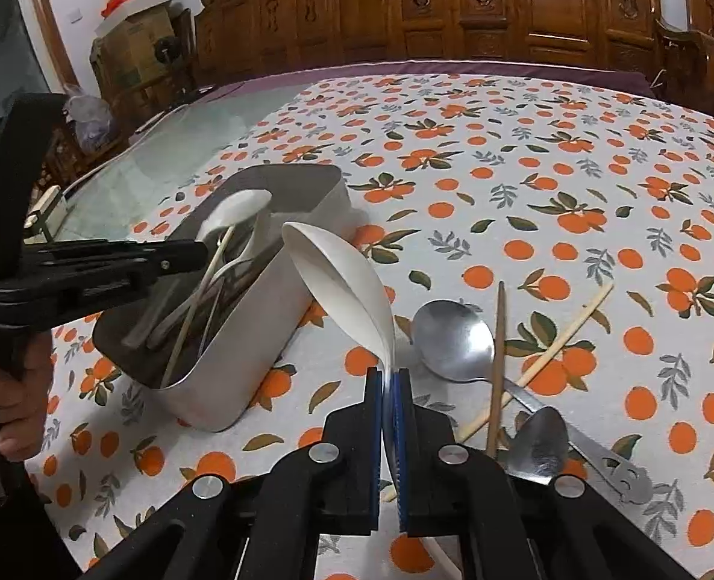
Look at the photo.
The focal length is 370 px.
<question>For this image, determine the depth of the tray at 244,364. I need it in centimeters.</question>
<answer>20.3</answer>
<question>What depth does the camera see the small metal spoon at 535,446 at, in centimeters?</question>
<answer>14.5</answer>
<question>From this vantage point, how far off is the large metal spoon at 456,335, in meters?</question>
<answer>0.201</answer>
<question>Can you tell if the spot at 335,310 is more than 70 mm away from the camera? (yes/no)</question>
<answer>Yes.</answer>
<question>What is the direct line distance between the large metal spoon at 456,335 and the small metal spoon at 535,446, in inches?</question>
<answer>3.1</answer>
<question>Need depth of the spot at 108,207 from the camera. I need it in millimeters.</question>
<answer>548</answer>
